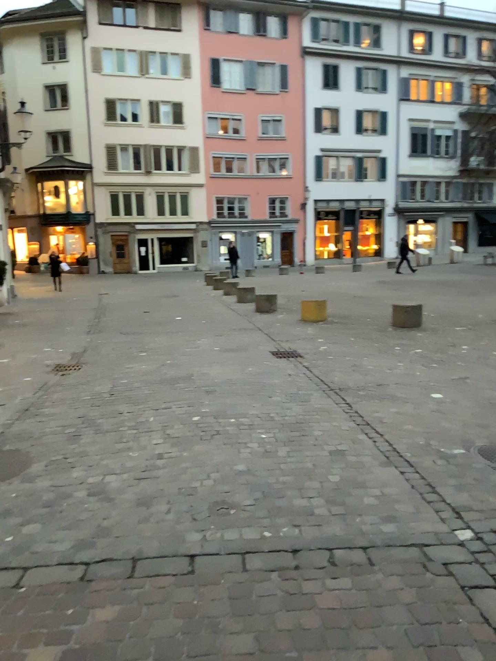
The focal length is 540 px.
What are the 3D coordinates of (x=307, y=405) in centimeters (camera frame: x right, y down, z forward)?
(53, 72, 477)

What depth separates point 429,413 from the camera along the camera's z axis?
14.5 ft

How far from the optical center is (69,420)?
4.59m

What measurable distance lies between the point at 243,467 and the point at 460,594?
1.57 metres

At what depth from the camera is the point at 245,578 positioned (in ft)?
7.42

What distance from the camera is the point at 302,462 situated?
11.5 feet

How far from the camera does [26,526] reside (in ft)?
9.18

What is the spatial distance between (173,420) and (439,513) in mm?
2297

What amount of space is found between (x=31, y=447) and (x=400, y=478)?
2.63 metres

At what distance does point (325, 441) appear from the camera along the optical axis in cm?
388

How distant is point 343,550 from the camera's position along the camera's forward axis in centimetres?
246

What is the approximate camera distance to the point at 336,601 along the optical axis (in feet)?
6.88

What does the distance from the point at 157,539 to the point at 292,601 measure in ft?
2.57

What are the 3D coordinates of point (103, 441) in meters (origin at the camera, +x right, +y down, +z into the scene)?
(-1.06, 0.87, 4.03)

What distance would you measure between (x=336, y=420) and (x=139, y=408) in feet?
5.66

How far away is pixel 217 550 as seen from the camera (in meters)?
2.49

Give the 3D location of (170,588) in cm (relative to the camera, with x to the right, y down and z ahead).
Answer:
(-31, 108, 221)

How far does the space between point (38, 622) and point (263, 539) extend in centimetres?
101
